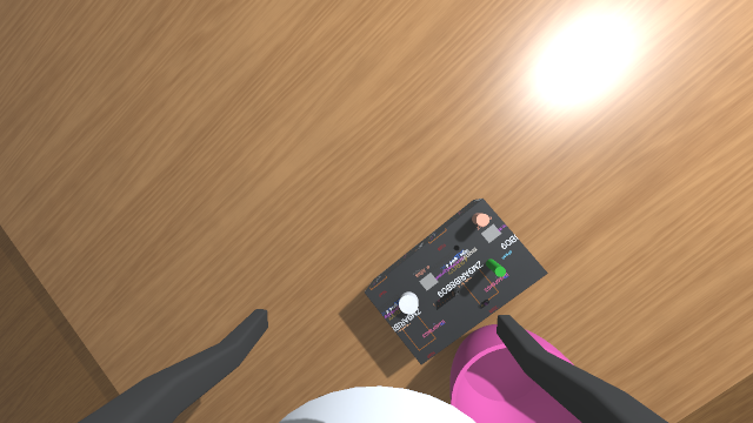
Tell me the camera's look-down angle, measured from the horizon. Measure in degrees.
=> 81
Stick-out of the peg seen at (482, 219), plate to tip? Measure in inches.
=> 1
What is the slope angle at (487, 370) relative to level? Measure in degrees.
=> 0
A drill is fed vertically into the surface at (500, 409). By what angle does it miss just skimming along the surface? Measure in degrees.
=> 23
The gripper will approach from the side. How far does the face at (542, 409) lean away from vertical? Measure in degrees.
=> 17
